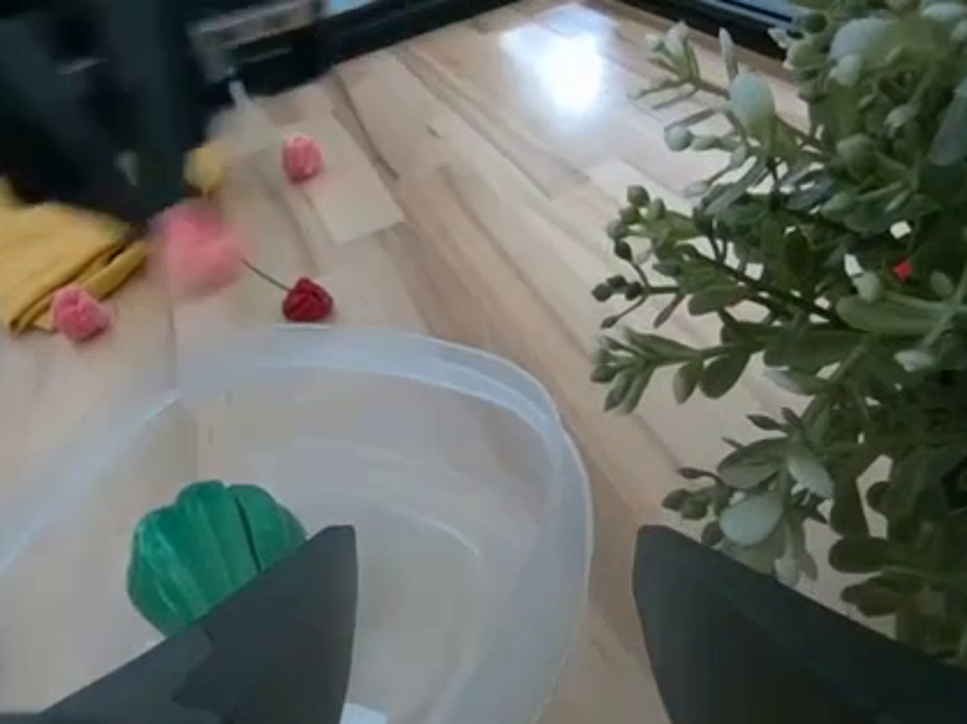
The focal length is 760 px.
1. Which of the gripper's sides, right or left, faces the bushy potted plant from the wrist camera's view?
right
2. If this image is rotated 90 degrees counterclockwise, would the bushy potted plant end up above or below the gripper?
above
